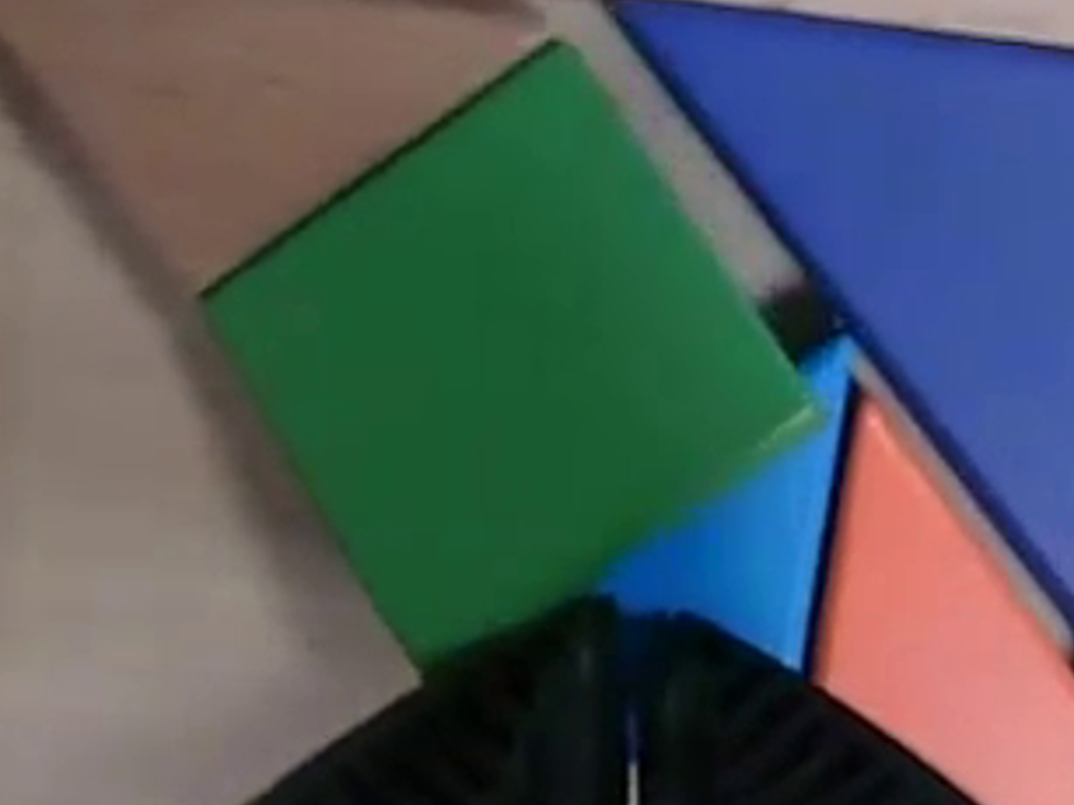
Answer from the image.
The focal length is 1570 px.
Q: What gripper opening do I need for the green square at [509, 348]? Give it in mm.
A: 35
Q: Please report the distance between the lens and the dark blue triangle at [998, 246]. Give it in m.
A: 0.117
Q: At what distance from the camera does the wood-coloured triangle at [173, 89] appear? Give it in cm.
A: 11.7
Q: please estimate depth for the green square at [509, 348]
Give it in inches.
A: 4.6
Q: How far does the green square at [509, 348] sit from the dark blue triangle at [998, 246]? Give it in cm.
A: 3.7
